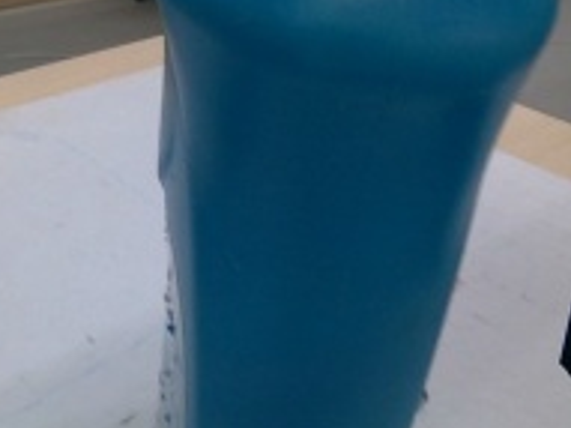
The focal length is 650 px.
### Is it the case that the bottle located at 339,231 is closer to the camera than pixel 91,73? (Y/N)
Y

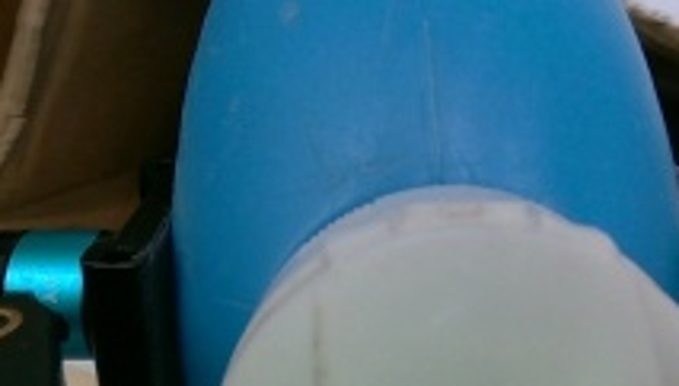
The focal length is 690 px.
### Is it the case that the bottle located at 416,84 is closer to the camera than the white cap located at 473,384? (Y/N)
N

